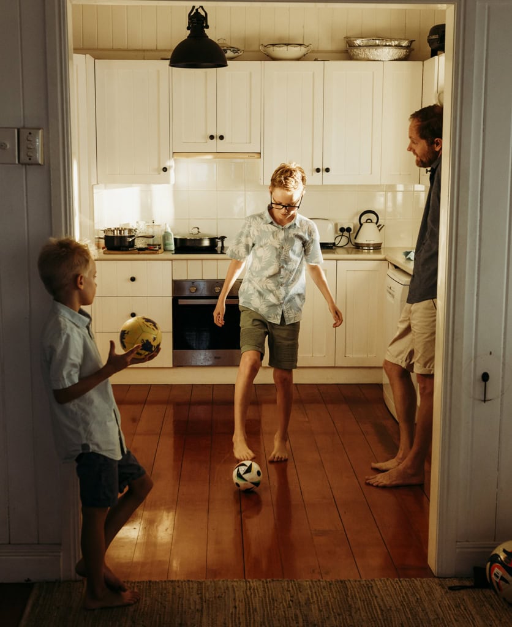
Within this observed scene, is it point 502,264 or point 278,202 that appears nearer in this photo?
point 502,264

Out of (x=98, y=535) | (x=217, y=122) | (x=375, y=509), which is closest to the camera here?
(x=98, y=535)

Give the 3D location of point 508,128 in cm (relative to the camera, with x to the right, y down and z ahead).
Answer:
(87, -64, 281)

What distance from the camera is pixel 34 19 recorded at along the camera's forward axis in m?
2.69

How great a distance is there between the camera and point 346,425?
15.8ft

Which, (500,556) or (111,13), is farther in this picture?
(111,13)

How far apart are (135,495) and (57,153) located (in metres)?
1.18

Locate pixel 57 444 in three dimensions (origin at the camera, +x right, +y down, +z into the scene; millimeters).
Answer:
(-646, 427, 2666)

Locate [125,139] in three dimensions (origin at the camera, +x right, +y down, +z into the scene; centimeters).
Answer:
(-90, -119, 564)

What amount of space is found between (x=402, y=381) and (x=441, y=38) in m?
2.43

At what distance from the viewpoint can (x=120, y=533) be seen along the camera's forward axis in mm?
3361

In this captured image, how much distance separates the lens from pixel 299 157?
570 centimetres

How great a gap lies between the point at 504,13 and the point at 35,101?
160 centimetres

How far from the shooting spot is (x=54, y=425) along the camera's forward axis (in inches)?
104

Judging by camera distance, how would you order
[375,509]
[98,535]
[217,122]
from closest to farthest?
[98,535] < [375,509] < [217,122]

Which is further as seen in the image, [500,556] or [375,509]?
[375,509]

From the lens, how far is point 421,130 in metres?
3.56

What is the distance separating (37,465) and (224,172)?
140 inches

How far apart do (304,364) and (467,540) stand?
2.77 metres

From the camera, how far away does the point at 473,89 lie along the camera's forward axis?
2.79 meters

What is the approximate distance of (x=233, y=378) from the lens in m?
5.79

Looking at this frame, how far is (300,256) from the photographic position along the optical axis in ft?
13.7

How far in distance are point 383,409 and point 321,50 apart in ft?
8.50
